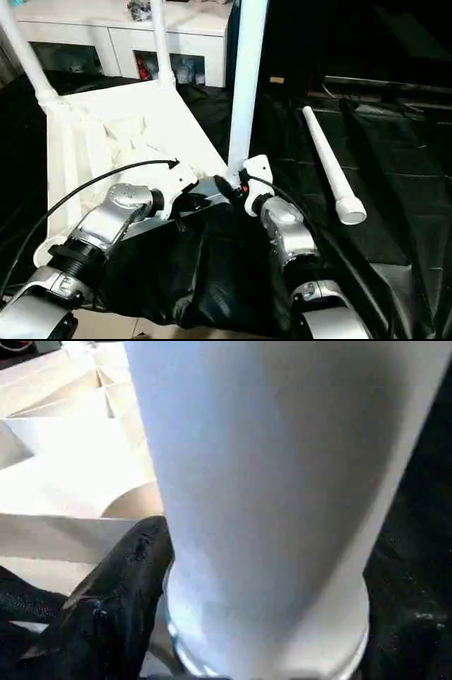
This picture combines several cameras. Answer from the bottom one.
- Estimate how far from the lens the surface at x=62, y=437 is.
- 10.4 inches
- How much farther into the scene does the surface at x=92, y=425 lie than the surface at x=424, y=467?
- 1.4 inches
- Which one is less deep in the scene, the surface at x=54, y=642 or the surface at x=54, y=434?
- the surface at x=54, y=642
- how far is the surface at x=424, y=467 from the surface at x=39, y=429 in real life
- 13.6 inches
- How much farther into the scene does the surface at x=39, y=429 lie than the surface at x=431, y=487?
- 2.4 inches
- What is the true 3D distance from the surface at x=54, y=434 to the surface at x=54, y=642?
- 10.2 inches
